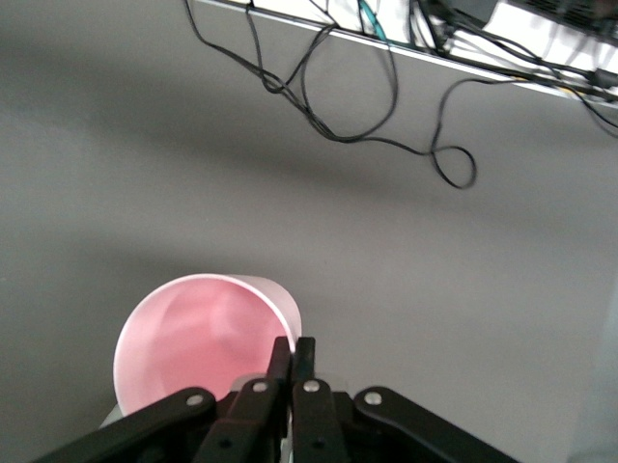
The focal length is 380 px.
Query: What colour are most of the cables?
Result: Most of the cables are black.
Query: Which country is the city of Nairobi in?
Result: Nairobi is in Kenya.
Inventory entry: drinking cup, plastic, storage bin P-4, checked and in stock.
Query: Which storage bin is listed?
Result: The listed storage bin is P-4.
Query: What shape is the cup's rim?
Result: Round, like a circle
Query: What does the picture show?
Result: A black gripper is at a pink cup in front of a plain grey surface, with tangled dark cables above.
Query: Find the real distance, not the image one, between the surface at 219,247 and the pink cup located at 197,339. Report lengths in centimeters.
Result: About 31 centimetres.
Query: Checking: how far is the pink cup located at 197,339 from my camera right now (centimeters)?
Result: About 20 centimetres.
